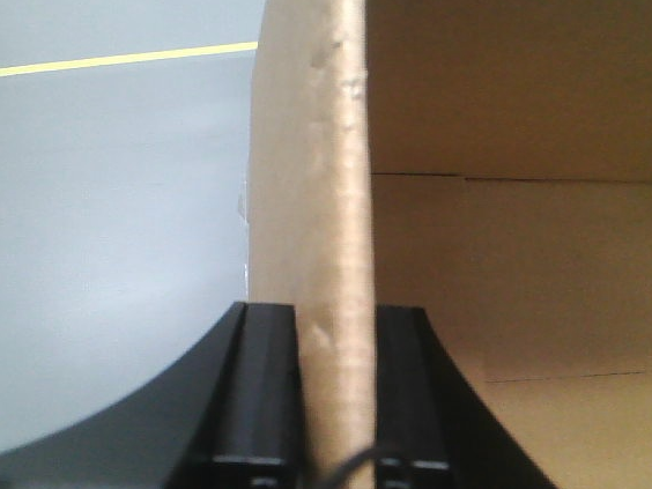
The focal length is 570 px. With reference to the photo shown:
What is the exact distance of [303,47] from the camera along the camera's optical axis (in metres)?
0.116

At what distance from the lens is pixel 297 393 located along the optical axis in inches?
3.59

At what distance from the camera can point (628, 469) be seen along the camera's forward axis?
1.096 ft

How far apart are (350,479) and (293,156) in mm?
68

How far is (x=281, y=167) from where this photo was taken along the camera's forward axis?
14.0cm

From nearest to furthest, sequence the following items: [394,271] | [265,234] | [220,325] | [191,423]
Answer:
[191,423]
[220,325]
[265,234]
[394,271]

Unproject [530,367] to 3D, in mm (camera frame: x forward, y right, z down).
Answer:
(346, 121, 73)

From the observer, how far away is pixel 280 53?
0.152 metres

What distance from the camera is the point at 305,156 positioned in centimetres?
11.0

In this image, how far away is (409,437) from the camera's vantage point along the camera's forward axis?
0.077m

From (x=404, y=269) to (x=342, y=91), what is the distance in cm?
25.3

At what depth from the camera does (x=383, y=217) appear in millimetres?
351

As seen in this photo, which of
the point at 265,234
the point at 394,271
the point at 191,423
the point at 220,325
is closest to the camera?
the point at 191,423

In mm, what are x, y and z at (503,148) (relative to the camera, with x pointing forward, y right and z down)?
(318, 99, -54)

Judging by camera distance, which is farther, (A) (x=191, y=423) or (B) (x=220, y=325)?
(B) (x=220, y=325)

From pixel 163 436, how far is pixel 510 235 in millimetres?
331

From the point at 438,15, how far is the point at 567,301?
253 millimetres

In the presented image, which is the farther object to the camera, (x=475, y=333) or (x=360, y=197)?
(x=475, y=333)

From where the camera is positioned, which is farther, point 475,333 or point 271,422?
point 475,333

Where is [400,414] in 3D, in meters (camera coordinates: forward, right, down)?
(0.081, 0.010, 0.024)

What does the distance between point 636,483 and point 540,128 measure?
20.6 cm

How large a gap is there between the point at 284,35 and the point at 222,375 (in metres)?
0.092

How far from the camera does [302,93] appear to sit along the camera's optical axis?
0.115 metres
